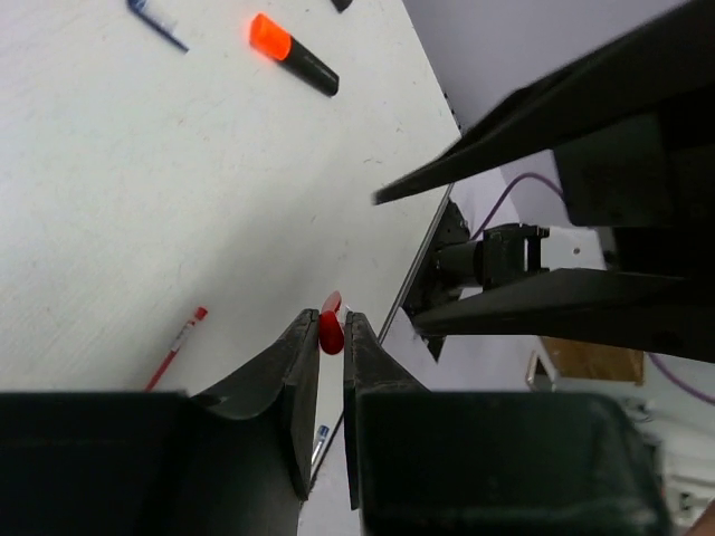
The photo places point (x=353, y=117) at a depth of 48.4 cm.
Out of point (x=236, y=318) and point (x=695, y=210), the one further from the camera is point (x=236, y=318).
The estimated depth of point (x=315, y=342) from the camera is 12.3 cm.
The estimated distance from point (x=315, y=342) to point (x=236, y=318) is 24.6 cm.
Comparing point (x=173, y=366) and point (x=57, y=174), the more distant object is point (x=173, y=366).
